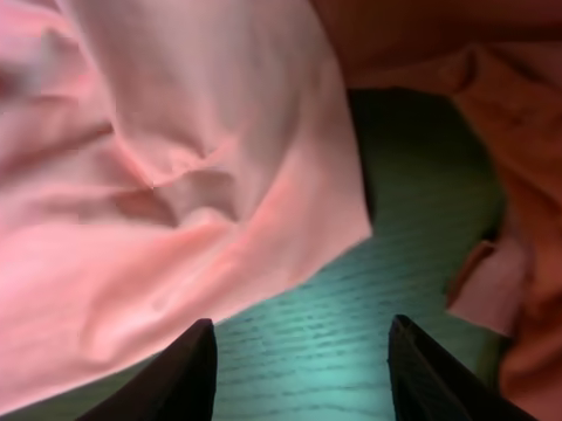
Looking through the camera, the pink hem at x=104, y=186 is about 179mm away.
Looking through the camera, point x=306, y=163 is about 163mm away.
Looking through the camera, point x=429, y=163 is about 152mm away.
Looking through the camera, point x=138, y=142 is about 167mm away.
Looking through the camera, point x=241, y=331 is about 186mm away.
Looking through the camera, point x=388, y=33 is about 143mm away.
